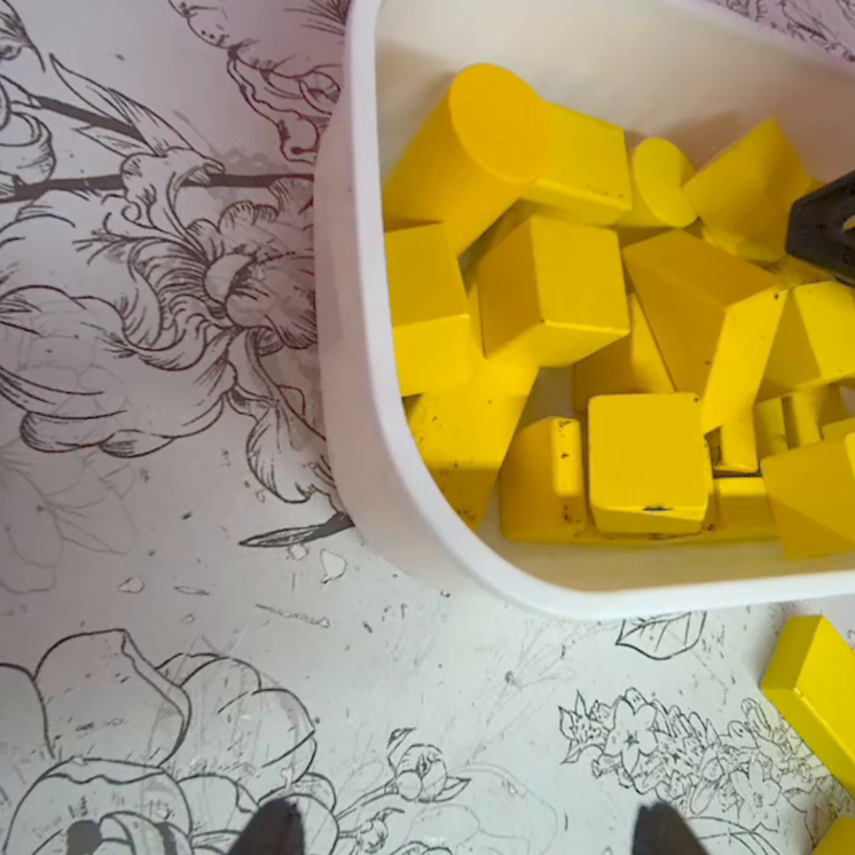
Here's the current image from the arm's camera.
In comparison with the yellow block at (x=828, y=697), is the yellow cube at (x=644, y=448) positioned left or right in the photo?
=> Left.
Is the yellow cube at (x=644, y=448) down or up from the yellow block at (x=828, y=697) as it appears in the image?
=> Up.
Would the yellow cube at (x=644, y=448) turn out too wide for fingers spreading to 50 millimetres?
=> No.
